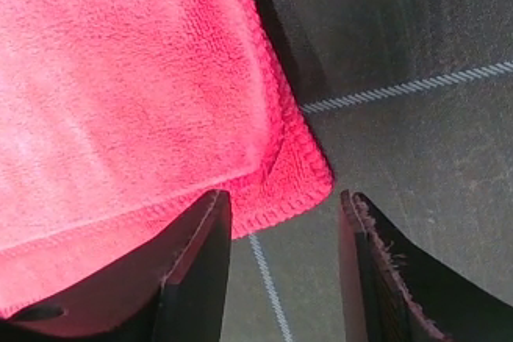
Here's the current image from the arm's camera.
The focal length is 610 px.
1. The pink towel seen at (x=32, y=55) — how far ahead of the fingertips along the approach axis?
2.9 inches
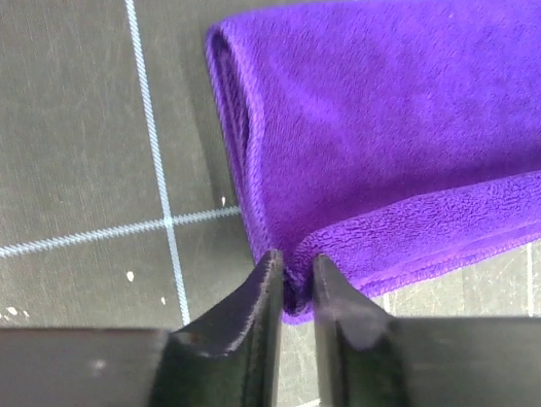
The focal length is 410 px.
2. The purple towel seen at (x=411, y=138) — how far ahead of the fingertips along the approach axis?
2.9 inches
